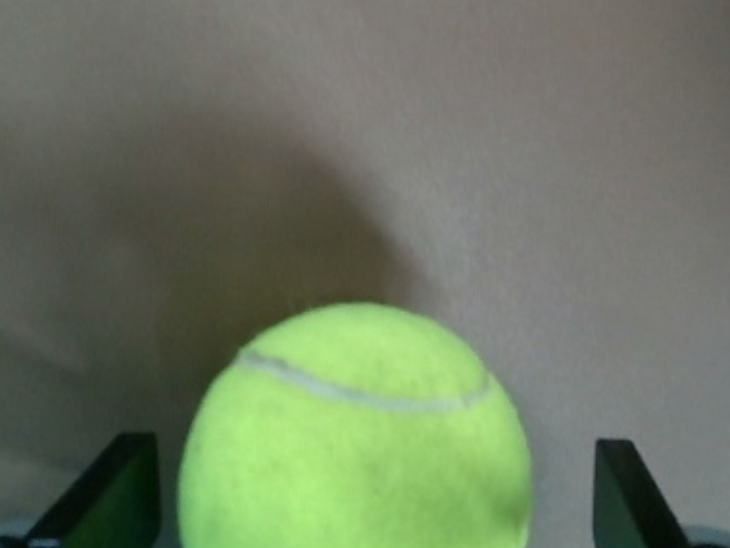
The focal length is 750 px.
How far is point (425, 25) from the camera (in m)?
0.16
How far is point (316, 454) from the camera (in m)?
0.13
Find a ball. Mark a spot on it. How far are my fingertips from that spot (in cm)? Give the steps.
Where the fingertips would meet: at (382, 454), depth ≈ 16.4 cm
Ball: at (356, 479), depth ≈ 12.6 cm
Forward = object depth - fingertip depth = 12.6 - 16.4 = -3.8 cm
Right of the fingertips ≈ -0.2 cm
Down from the fingertips ≈ -1.0 cm
Straight-line distance = √(forward² + right² + down²) = √((-3.8)² + (-0.2)² + (-1.0)²) = 3.9 cm
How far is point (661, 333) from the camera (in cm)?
22.1
